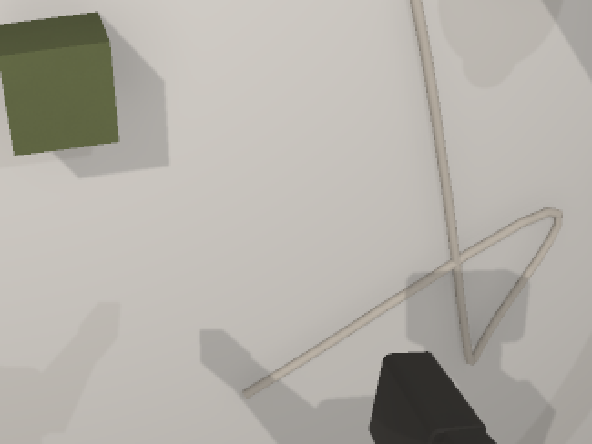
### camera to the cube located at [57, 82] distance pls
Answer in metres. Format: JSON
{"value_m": 0.234}

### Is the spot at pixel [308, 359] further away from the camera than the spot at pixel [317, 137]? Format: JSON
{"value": true}

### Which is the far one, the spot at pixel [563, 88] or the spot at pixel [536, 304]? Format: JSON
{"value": "spot at pixel [536, 304]"}

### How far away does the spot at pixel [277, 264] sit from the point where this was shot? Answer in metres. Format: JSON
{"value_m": 0.359}

